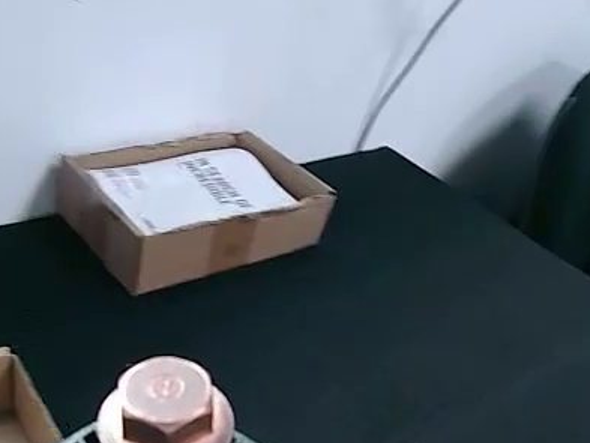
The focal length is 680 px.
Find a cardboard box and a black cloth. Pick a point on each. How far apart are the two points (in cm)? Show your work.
Cardboard box: at (149, 263), depth: about 45.5 cm
Black cloth: at (509, 425), depth: about 45.6 cm
Gap in the image plane: about 26.3 cm
Depth gap = 45.6 - 45.5 = 0.1 cm
Straight-line distance = sqrt(gap in the image plane^2 + depth gap^2) = sqrt(26.3^2 + 0.1^2) = 26.3 cm
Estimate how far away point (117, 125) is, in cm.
52.3
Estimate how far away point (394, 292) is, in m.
0.549
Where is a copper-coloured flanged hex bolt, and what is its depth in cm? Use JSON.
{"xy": [165, 422], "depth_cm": 10.2}
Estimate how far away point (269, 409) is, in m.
0.418
